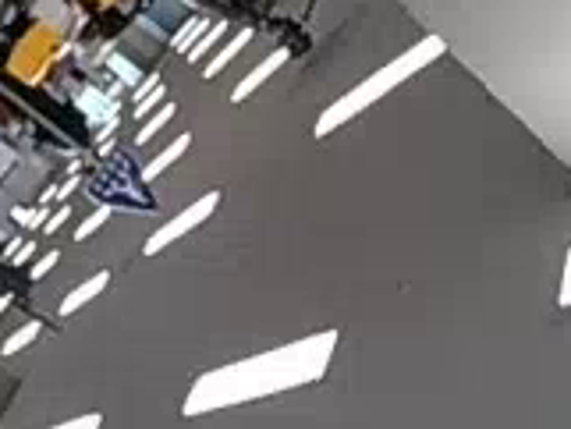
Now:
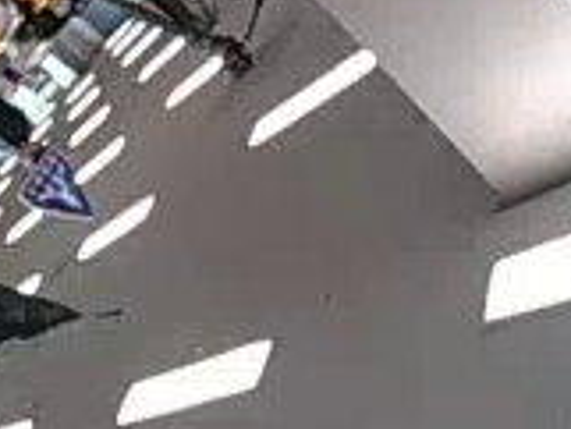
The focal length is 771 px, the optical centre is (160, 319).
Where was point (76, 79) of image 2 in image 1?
[141, 78]
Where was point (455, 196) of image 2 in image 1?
[529, 180]
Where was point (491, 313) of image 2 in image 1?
[566, 299]
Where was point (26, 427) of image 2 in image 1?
[95, 420]
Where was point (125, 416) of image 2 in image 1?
[191, 408]
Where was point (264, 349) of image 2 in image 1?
[330, 339]
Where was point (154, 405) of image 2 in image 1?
[220, 397]
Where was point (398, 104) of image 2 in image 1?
[468, 89]
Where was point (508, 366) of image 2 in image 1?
out of view
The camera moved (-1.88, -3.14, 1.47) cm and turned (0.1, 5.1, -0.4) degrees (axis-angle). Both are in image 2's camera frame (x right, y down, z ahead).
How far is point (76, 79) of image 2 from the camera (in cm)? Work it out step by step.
Match in image 1: (141, 78)
Lens distortion: small
Without the rotation = (141, 78) rotated by (-0.1, -5.1, 0.4) degrees = (74, 78)
Parallax in x = 74 − 76 = -2 px, too small to triangulate
Estimated depth ≈ 1060.2 cm
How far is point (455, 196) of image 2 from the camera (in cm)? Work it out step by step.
Match in image 1: (529, 180)
Lens distortion: small
Without the rotation = (529, 180) rotated by (-0.1, -5.1, 0.4) degrees = (449, 189)
Parallax in y = 189 − 196 = -7 px, too small to triangulate
Estimated depth ≈ 311.2 cm
